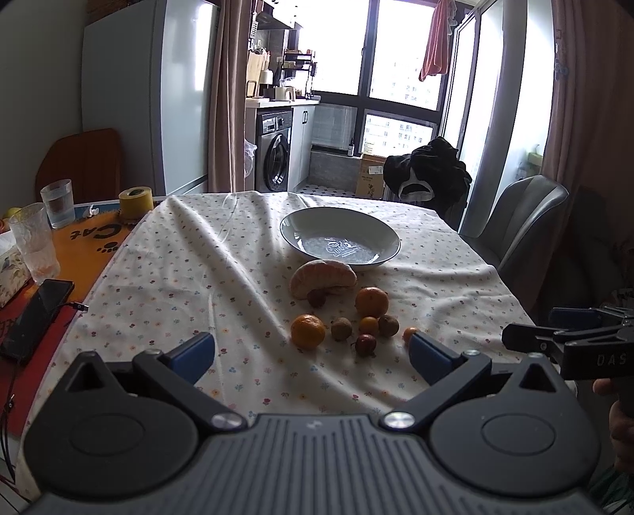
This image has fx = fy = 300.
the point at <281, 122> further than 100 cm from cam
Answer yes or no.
Yes
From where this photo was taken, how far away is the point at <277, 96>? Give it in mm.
The depth is 1949 mm.
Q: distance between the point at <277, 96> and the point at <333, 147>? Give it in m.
1.159 m or so.
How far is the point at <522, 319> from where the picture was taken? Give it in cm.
Estimated at 40.3 cm.
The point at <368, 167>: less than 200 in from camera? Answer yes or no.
Yes
